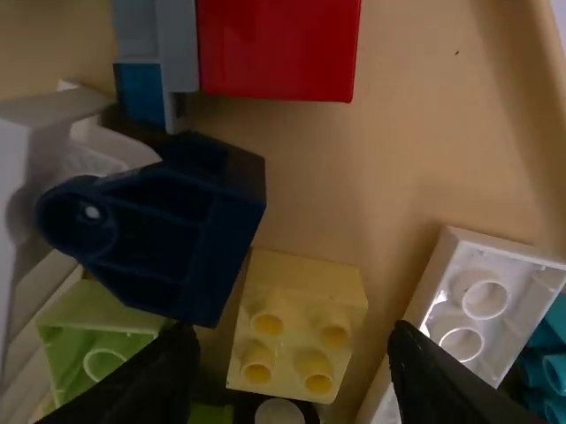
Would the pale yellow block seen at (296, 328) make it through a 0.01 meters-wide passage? no
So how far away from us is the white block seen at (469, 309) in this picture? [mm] 99 millimeters
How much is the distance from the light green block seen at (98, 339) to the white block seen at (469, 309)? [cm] 10.1 centimeters
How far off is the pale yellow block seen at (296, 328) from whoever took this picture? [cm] 9.0 centimeters
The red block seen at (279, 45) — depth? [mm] 61 millimeters
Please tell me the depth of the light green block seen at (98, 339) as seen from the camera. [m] 0.086 meters
